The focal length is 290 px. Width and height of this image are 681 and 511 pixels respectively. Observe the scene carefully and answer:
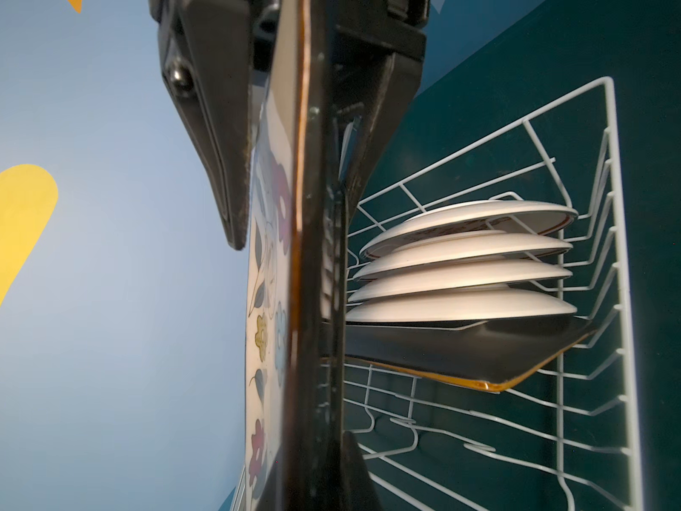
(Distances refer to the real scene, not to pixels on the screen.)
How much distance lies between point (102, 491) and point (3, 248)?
353 mm

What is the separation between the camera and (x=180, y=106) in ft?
0.339

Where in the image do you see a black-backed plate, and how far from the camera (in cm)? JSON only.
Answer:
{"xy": [462, 354], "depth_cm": 15.8}

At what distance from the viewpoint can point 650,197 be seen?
0.297m

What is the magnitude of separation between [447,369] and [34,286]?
1.730 ft

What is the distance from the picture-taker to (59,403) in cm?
35.0

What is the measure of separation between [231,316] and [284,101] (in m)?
0.513

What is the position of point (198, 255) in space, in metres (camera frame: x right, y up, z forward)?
(-0.263, -0.002, 0.503)

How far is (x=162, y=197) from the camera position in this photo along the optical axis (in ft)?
1.582

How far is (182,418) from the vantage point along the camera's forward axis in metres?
0.444

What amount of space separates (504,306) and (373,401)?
0.937 ft

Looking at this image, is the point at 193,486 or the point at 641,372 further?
the point at 193,486

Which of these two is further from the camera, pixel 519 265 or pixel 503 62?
pixel 503 62

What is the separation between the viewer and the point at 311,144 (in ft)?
0.216

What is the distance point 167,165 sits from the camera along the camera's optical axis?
496 millimetres

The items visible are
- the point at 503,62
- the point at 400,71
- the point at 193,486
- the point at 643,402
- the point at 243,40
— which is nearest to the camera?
the point at 243,40

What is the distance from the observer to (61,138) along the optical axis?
40.7 centimetres

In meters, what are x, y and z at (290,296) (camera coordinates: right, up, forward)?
(-0.012, -0.009, 0.063)
